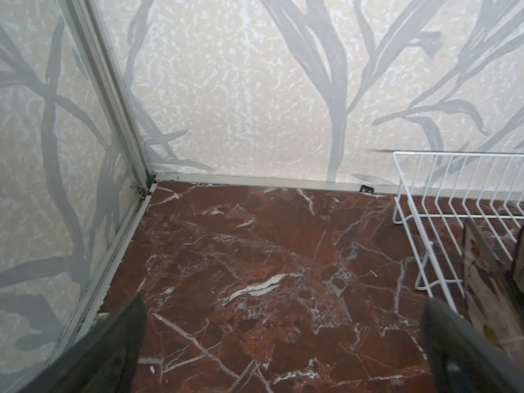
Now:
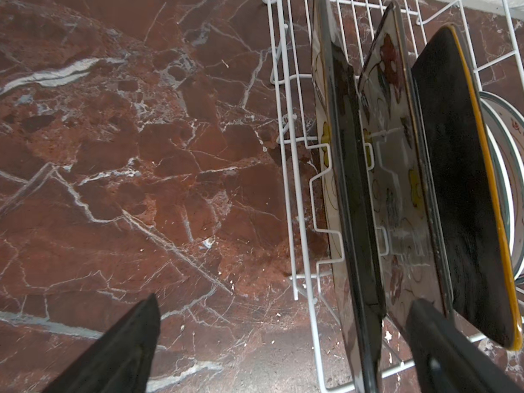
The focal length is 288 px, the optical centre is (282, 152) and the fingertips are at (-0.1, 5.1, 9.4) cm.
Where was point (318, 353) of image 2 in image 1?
out of view
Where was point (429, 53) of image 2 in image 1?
out of view
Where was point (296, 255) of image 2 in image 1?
out of view
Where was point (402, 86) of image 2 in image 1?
out of view
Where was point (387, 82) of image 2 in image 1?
out of view
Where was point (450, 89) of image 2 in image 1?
out of view
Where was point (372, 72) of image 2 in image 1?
[522, 275]
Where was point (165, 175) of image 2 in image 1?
[339, 379]
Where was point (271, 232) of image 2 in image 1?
out of view
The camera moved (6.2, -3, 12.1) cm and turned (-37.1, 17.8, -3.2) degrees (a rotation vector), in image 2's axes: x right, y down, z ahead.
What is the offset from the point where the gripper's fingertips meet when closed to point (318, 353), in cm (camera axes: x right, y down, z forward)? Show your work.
In image 1: out of view, so can't triangulate
Depth by eye ≈ 21.6 cm
Right of the camera ≈ 2.7 cm
Down from the camera ≈ 14.2 cm
Offset = (right, down, depth) − fingertips = (2.7, 14.2, 21.6) − (-0.1, 5.1, 9.4) = (2.8, 9.1, 12.2) cm
Between the fingers? no
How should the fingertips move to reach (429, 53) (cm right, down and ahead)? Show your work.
In image 1: out of view, so can't triangulate
Depth by eye ≈ 23.0 cm
Right of the camera ≈ 11.8 cm
Down from the camera ≈ -7.4 cm
Offset = (right, down, depth) − fingertips = (11.8, -7.4, 23.0) − (-0.1, 5.1, 9.4) = (11.9, -12.5, 13.6) cm
Between the fingers? no
